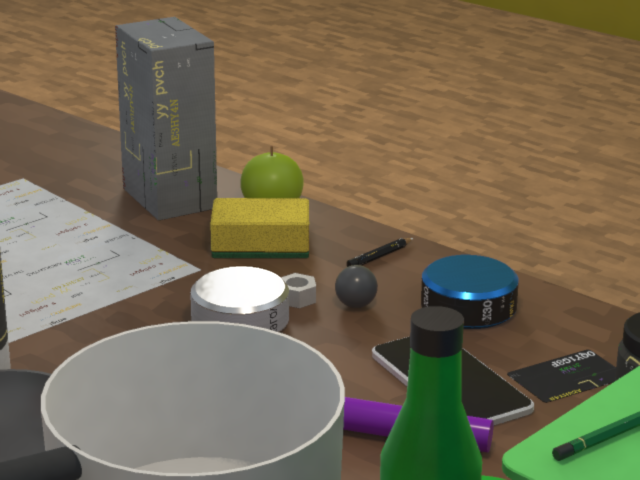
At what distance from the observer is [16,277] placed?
145.6 centimetres

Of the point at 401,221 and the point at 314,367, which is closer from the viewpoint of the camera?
the point at 314,367

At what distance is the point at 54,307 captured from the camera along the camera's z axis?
1.402 meters

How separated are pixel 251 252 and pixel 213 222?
0.154 feet

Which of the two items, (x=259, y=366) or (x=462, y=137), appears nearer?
(x=259, y=366)

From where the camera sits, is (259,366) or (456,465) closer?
(456,465)

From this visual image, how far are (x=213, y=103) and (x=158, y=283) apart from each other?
208 millimetres

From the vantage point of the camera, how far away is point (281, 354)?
1122 mm

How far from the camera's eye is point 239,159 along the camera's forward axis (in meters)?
3.409

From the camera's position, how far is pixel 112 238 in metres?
1.535

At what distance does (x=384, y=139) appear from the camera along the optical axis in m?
3.523

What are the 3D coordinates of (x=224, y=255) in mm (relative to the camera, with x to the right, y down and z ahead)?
(-90, 15, 1494)

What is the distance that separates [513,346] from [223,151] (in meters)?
2.159

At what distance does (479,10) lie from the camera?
442.9 cm

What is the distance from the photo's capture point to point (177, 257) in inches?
58.96

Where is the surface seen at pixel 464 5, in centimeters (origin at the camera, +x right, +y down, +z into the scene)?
(40.9, -66.3, 447.2)

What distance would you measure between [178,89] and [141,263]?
6.92 inches
